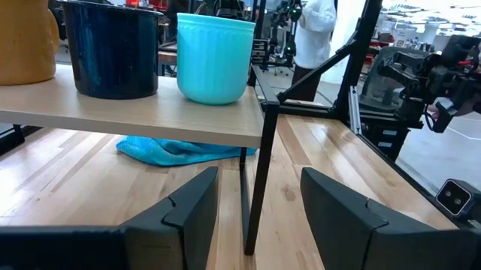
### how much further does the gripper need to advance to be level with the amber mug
about 7.4 inches

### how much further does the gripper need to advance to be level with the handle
about 9.5 inches

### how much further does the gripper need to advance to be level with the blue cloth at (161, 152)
about 12.1 inches

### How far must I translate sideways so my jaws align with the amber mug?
left: 9.5 inches

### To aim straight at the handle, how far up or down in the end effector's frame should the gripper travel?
up: 3.5 inches

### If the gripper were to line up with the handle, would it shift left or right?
left

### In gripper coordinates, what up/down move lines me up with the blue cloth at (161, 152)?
down: 4.8 inches

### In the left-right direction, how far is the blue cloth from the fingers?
left: 6.2 inches

